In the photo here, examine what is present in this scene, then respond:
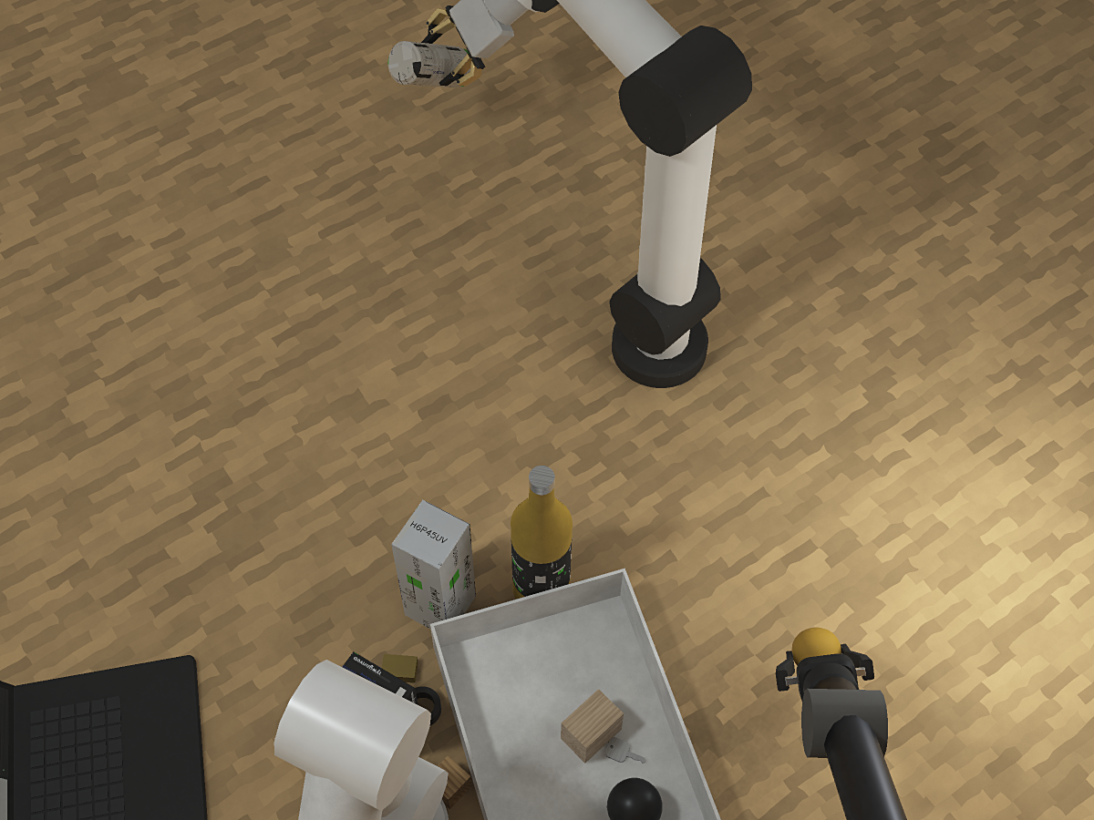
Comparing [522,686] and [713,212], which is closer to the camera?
[522,686]

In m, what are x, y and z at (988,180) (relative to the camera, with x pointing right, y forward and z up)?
(0.709, 2.307, 0.368)

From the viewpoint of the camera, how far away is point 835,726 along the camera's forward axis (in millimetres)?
1522

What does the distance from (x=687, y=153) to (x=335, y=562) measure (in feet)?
2.36

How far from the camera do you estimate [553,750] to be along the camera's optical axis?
1.80 m

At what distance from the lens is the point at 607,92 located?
2.41 metres

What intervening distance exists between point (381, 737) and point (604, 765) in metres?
0.51

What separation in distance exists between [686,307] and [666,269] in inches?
3.75

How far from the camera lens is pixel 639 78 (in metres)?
1.64

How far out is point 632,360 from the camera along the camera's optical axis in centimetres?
207.4

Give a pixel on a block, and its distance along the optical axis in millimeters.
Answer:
(401, 666), 1841 millimeters

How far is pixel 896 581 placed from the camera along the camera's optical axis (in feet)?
6.32

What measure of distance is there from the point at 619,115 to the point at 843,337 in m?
0.55

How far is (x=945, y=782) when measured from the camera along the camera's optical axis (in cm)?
178.2

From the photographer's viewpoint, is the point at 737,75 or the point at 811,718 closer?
the point at 811,718

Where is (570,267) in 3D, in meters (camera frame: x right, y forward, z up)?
(0.036, 2.208, 0.219)

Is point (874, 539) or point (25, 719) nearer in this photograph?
point (25, 719)

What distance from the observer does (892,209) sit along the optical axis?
7.461ft
